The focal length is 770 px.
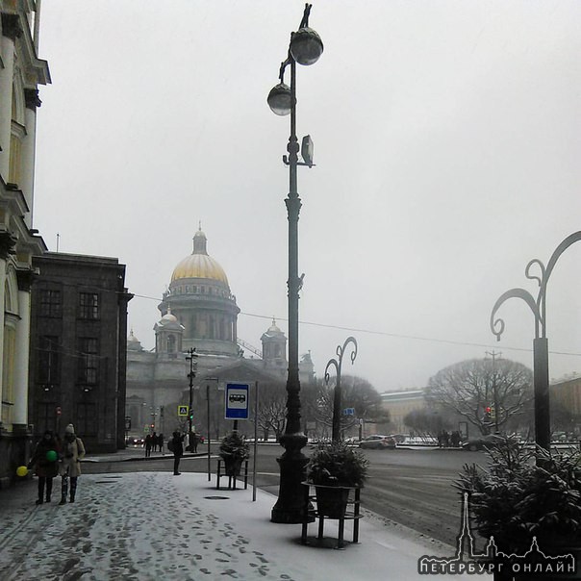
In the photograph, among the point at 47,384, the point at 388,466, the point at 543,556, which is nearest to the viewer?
the point at 543,556

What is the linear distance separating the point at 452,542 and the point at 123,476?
1595 centimetres

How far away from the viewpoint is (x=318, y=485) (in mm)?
10352

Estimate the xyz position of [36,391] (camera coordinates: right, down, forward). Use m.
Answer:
(-16.88, 6.67, 51.25)

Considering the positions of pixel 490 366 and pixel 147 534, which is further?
pixel 490 366

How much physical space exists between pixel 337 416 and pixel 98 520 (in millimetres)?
13518

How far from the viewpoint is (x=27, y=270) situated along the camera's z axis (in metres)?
23.7

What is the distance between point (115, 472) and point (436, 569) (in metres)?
21.6

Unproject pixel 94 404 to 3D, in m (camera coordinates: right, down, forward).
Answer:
(-13.19, 7.68, 52.03)

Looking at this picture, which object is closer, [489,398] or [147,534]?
[147,534]

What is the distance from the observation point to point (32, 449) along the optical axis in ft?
119

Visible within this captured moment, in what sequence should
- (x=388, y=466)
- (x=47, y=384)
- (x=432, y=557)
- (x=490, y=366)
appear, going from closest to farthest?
(x=432, y=557)
(x=388, y=466)
(x=47, y=384)
(x=490, y=366)

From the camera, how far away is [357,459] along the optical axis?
1062 centimetres

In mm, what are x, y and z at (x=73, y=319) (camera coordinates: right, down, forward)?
(-14340, 1940, 51062)

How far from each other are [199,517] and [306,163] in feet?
21.1

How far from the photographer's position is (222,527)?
1185cm

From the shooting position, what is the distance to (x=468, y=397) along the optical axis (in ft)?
229

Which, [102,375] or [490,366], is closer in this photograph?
[102,375]

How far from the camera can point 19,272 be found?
23.6 metres

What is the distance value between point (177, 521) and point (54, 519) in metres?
2.33

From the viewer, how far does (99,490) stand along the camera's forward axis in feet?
63.9

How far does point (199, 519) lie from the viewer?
1283 cm

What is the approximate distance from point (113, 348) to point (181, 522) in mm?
41367
